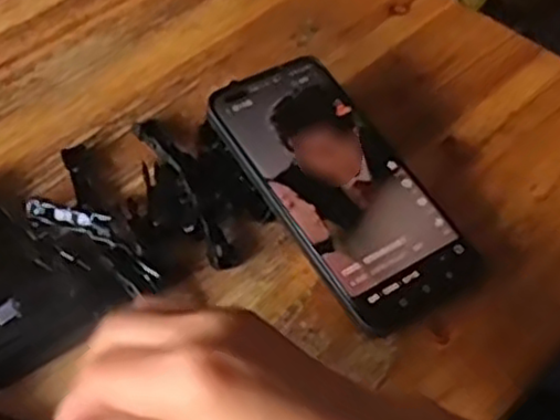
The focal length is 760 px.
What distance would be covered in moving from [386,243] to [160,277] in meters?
0.12

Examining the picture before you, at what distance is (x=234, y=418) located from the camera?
9.58 inches

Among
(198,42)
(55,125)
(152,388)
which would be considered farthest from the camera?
(198,42)

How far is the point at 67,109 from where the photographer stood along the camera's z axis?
0.48m

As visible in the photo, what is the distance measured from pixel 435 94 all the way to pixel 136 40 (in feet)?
0.68

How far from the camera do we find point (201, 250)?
40.5cm

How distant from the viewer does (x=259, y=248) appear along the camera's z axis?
0.41m

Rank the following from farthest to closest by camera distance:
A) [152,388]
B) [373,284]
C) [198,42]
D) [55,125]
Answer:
[198,42] > [55,125] > [373,284] > [152,388]

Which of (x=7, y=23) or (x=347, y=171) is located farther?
(x=7, y=23)

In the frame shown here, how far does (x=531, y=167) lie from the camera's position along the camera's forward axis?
1.472 feet

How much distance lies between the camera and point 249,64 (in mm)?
511

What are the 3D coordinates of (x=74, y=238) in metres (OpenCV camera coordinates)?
(-0.110, 0.015, 0.407)

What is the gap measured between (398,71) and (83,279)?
0.25 metres

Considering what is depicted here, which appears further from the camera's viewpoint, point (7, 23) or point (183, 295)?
point (7, 23)

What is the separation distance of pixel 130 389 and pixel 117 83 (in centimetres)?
28.5

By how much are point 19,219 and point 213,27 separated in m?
0.20

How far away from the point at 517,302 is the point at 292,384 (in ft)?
0.60

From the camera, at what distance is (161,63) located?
50.9 cm

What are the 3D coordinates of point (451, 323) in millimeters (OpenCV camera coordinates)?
(85, 56, 382)

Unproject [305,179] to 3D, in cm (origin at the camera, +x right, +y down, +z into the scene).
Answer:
(1.4, -1.6, 40.8)

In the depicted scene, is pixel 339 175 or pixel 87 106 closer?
pixel 339 175

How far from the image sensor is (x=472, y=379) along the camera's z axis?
371 millimetres

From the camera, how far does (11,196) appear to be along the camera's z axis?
431 mm
